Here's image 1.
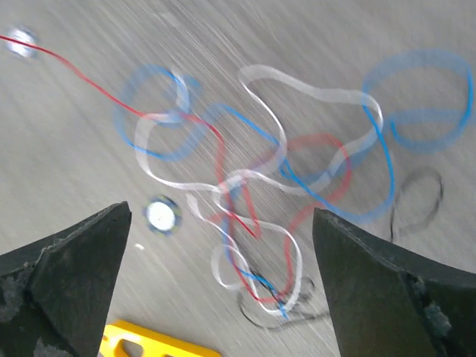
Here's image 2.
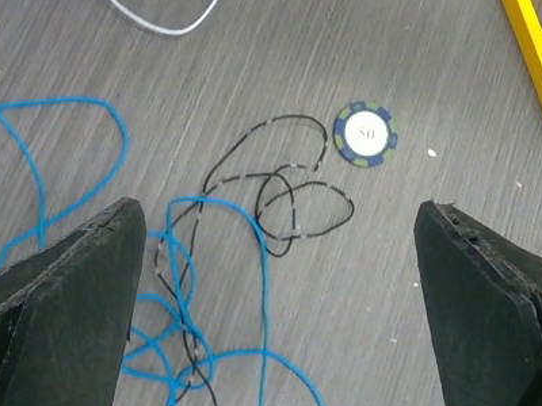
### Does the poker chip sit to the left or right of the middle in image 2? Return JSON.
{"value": "right"}

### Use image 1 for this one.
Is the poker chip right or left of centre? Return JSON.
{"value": "left"}

